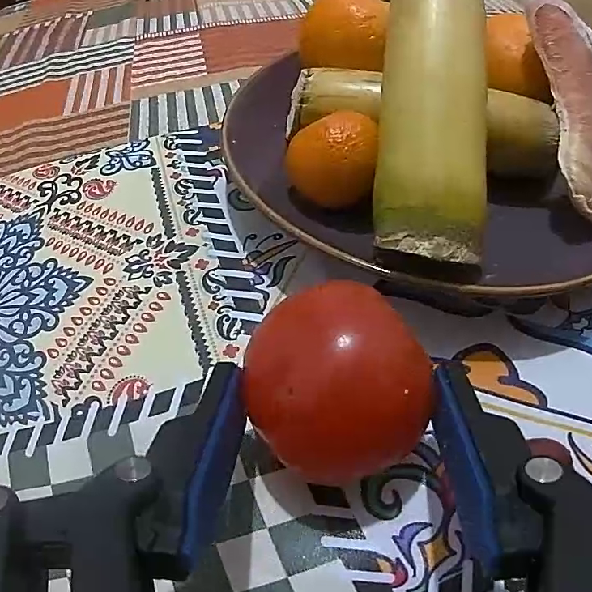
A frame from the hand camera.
**Question:** How wide does the hand have to open to take the red tomato at pixel 338,393?
[1] 8.6 cm
[2] 4.2 cm
**Answer:** 2

**Question:** How far is the red tomato at pixel 338,393 from where the picture was taken?
[1] 10.1 cm
[2] 5.9 cm
**Answer:** 1

